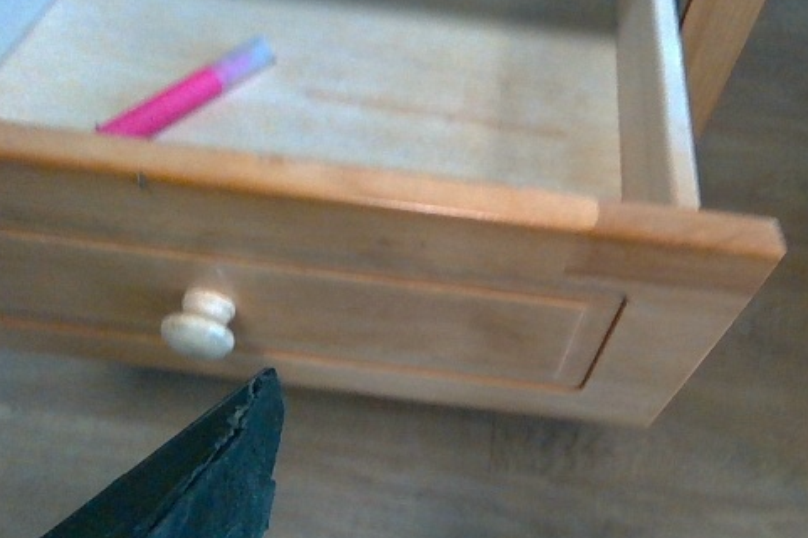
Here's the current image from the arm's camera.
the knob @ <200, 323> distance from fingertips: 6.6 inches
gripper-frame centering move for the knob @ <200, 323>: 4.2 inches to the left, then 2.8 inches down
